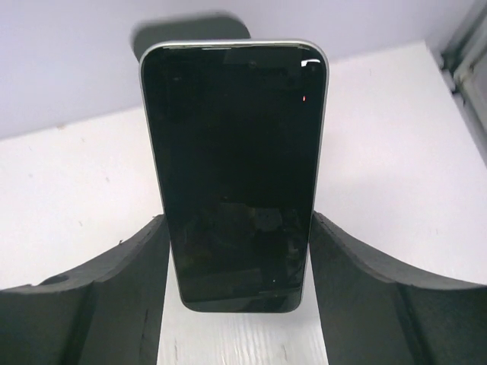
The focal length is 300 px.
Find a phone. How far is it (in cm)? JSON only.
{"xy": [236, 106], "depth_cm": 11.8}
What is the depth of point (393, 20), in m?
0.269
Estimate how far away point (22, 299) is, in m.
0.046
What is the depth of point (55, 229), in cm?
29.2
